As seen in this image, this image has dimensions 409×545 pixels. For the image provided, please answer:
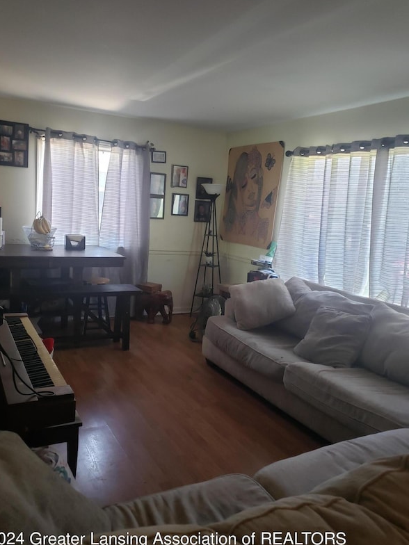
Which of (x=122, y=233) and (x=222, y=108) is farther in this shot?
(x=122, y=233)

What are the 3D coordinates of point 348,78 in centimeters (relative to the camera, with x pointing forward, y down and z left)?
(296, -136, -101)

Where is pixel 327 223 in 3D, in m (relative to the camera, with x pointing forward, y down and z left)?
(3.92, -0.45, -1.14)

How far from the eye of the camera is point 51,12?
2240 mm

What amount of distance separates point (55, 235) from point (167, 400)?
2536 mm

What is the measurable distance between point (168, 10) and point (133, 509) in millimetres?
2184

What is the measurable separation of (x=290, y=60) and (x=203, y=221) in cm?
317

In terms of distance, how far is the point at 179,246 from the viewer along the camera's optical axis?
5638 millimetres

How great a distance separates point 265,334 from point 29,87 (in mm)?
3107

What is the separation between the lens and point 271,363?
3014 mm

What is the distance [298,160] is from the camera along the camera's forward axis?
168 inches

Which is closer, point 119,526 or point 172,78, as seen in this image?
point 119,526

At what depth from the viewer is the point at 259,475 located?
1667mm

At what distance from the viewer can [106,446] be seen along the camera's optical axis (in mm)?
2559

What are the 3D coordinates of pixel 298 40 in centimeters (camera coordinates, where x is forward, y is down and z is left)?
(234, -129, -52)

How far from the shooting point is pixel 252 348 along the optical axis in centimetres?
325

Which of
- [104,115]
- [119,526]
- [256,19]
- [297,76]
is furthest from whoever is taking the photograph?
[104,115]

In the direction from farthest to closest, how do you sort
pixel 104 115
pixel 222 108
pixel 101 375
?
pixel 104 115 > pixel 222 108 > pixel 101 375

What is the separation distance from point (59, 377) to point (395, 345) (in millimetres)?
2088

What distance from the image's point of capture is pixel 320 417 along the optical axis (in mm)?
2638

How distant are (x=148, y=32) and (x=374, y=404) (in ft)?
7.97

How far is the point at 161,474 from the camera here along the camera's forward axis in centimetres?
231

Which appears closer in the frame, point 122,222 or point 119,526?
point 119,526
